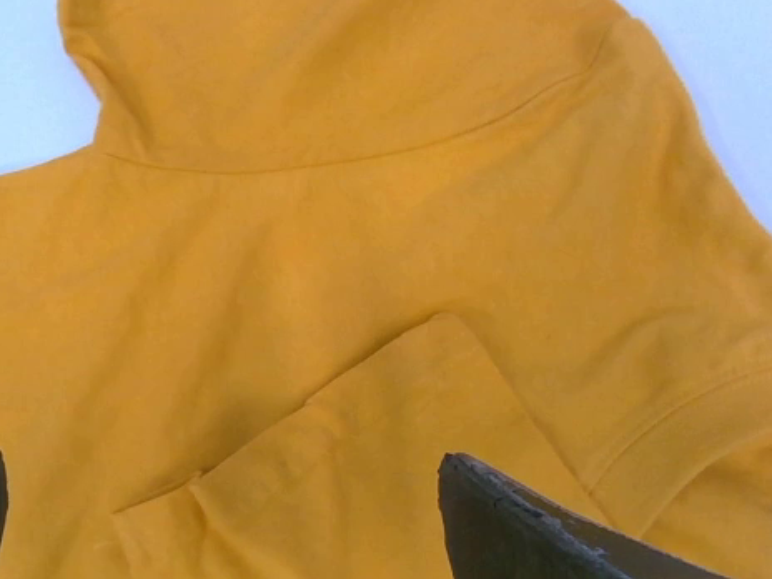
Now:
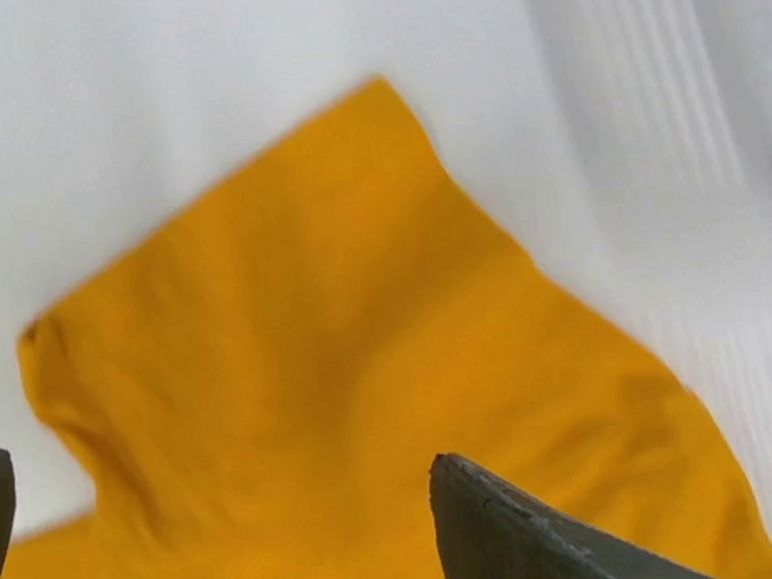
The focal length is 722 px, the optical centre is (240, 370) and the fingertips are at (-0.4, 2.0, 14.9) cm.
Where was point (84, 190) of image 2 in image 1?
out of view
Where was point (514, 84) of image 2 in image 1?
out of view
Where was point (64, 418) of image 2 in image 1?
[87, 52]
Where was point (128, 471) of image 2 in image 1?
[133, 105]
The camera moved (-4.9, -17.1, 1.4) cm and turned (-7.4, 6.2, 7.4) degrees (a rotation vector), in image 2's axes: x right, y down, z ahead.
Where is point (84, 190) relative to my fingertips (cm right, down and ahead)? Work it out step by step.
In image 1: out of view, so can't triangulate
Depth: about 25.4 cm
Right of the camera = (x - centre x) * depth / focal length = (84 - 240) * 25.4 / 722 = -5.5 cm
Down from the camera = (y - centre y) * depth / focal length = (190 - 370) * 25.4 / 722 = -6.3 cm
From the fingertips = (right, down, depth) - fingertips = (-5.5, -6.3, 25.4) - (-0.4, 2.0, 14.9) = (-5.1, -8.3, 10.5) cm
Between the fingers? no
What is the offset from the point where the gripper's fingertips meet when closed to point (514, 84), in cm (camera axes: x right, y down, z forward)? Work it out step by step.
In image 1: out of view, so can't triangulate
Depth: about 23.8 cm
Right of the camera: about 9.1 cm
Down from the camera: about -9.6 cm
From the fingertips = (right, down, depth) - fingertips = (9.1, -9.6, 23.8) - (-0.4, 2.0, 14.9) = (9.5, -11.6, 8.9) cm
Between the fingers? no
